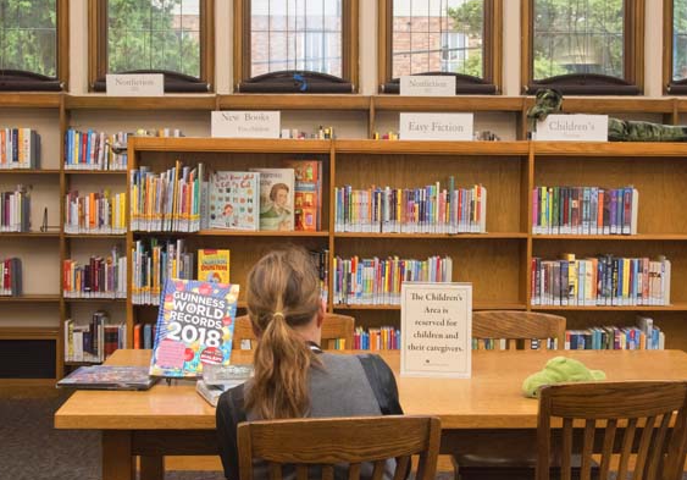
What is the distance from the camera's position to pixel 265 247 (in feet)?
16.8

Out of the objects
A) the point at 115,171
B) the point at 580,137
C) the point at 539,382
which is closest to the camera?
the point at 539,382

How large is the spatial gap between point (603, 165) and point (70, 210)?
3.63 m

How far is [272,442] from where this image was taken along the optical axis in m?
2.00

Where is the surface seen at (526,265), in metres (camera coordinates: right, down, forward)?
(0.95, 0.13, 5.10)

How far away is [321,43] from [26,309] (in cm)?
290

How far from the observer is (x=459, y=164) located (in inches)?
205

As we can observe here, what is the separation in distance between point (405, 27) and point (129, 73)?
81.4 inches

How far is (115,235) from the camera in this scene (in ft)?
22.2

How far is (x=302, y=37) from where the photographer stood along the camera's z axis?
727 cm

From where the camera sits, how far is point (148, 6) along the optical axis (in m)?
7.21

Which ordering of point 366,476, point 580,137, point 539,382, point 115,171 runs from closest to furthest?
point 366,476
point 539,382
point 580,137
point 115,171

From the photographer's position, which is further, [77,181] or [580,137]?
[77,181]

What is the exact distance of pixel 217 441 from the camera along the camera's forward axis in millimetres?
2508

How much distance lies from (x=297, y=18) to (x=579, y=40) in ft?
6.99

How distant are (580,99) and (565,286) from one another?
2438 mm

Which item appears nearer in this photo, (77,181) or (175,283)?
(175,283)

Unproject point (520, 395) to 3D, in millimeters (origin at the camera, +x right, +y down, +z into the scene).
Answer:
(500, 437, 2805)

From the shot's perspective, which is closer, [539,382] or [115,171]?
[539,382]

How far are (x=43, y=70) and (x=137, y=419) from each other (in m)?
5.23

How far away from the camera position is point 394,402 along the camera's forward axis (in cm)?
231

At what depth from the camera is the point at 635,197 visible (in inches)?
199

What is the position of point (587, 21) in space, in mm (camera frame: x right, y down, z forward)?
(1841, -1649, 7357)
